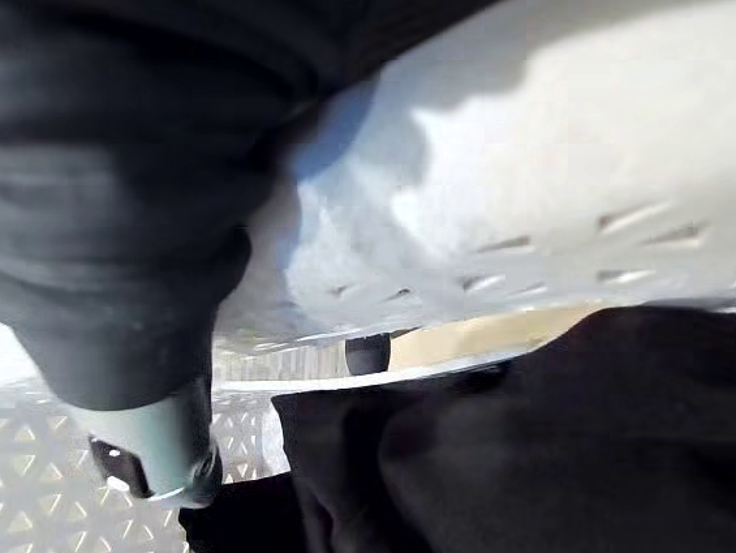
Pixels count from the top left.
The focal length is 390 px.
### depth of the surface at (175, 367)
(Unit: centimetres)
6.7 cm

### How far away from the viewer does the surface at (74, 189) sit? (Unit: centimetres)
4.0 cm

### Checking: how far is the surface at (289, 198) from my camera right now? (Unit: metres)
0.066 m

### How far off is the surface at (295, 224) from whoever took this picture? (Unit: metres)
0.070 m

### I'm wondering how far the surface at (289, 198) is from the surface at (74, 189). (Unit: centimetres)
3.1 cm

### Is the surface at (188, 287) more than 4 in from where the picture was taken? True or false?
false

